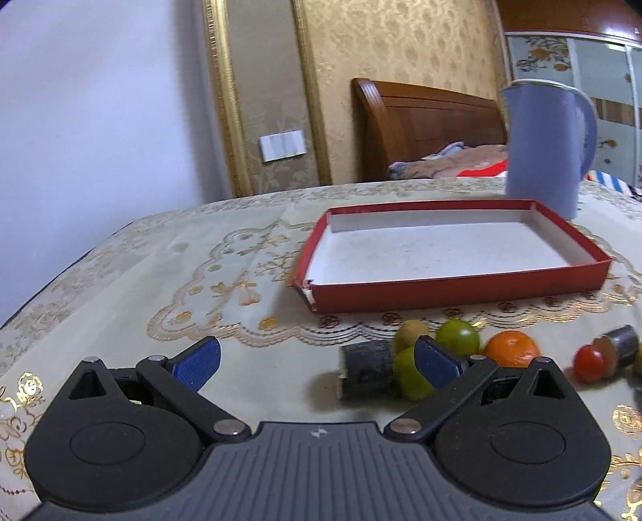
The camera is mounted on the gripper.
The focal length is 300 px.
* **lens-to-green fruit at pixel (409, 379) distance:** 16.0 cm
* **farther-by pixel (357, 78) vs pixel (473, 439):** 108.0 cm
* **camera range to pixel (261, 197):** 68.5 cm
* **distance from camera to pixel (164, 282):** 35.7 cm
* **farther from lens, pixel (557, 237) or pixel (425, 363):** pixel (557, 237)
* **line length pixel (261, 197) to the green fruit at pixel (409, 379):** 60.0 cm
